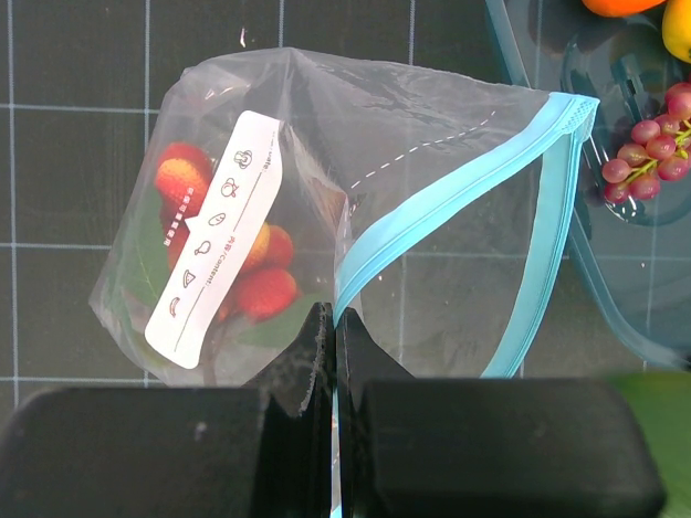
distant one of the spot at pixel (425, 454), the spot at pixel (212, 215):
the spot at pixel (212, 215)
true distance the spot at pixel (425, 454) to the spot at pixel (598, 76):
0.416 m
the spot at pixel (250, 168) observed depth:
0.341 m
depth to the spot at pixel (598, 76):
0.355 m
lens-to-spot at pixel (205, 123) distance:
0.342 m
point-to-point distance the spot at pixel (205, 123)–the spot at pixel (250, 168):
0.051 m
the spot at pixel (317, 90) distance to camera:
0.347 m
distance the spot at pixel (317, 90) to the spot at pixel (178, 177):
0.130 m
